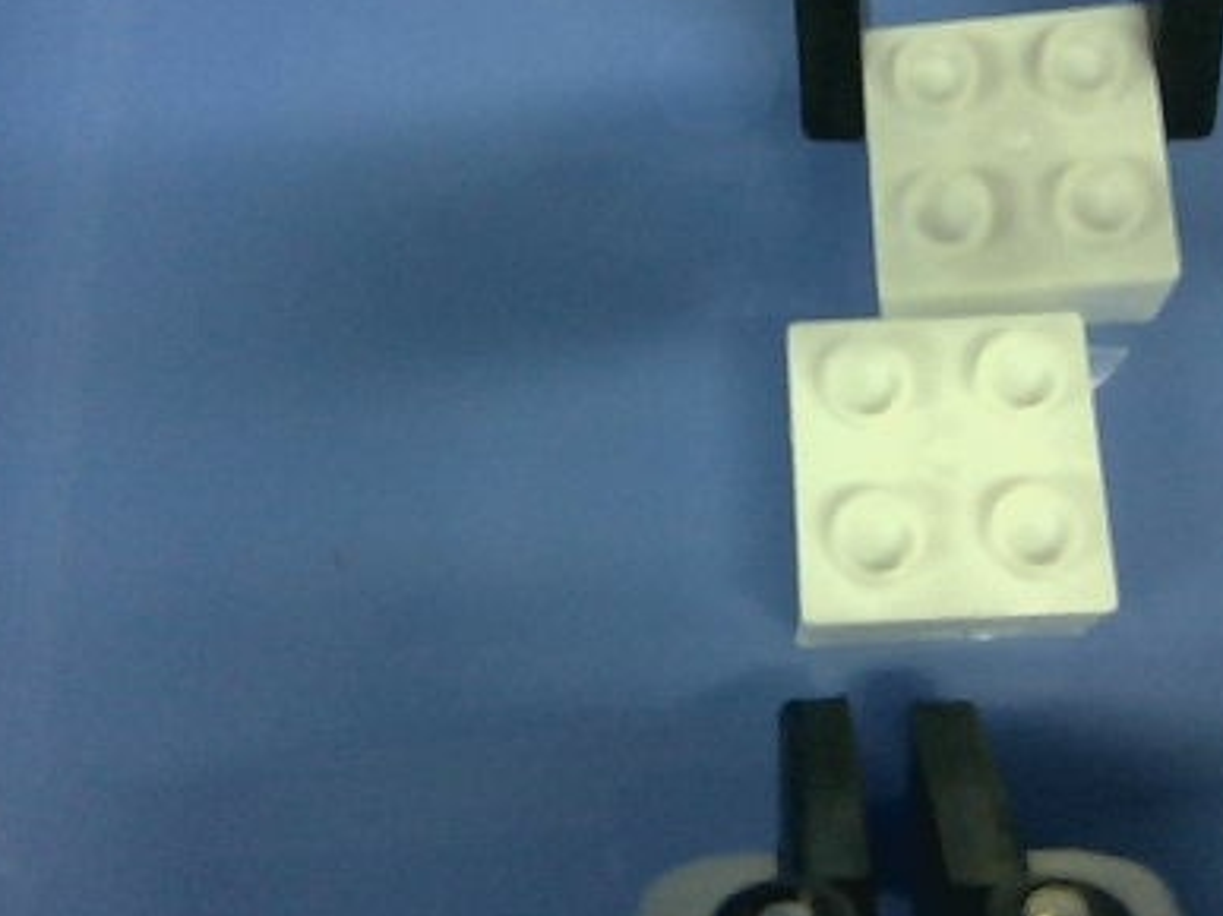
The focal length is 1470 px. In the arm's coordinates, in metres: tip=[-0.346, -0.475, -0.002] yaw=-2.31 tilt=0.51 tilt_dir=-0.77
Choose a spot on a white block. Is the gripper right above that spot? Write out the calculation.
White block: pixel (949, 513)
Spot straight below the gripper: (887, 792)
Error right in the image: about 0.005 m
Error up in the image: about 0.025 m
Image right, in the arm's axes = (cos(yaw), sin(yaw)) = (cos(-2.31), sin(-2.31)) = (-0.674, -0.739)
Image up, in the arm's axes = (-sin(yaw), cos(yaw)) = (0.739, -0.674)
Move = error right * image right + error up * image up = 0.005 * (-0.674, -0.739) + 0.025 * (0.739, -0.674) = (0.015, -0.021) m
New position = tip + move = (-0.346, -0.475) + (0.015, -0.021) = (-0.331, -0.496) m
Length of the move = sqrt(0.015^2 + (-0.021)^2) = 0.026 m
Lined up (within 0.02 m)? 0.026 >= 0.02, so no
